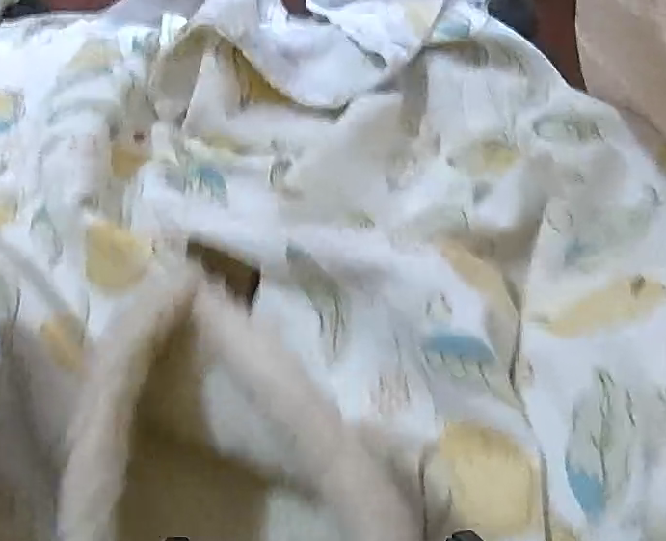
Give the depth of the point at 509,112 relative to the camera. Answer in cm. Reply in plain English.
From the lens, the point at 509,112 is about 30.7cm away.
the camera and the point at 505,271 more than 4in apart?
yes
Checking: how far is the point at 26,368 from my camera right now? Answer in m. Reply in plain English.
The depth of the point at 26,368 is 0.227m.
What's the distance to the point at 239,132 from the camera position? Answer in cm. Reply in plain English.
From where the picture was taken, the point at 239,132 is about 31.0cm away.
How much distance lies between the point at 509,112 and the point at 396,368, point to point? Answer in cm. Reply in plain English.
The actual distance between the point at 509,112 and the point at 396,368 is close to 14.6cm.
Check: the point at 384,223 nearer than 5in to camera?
no
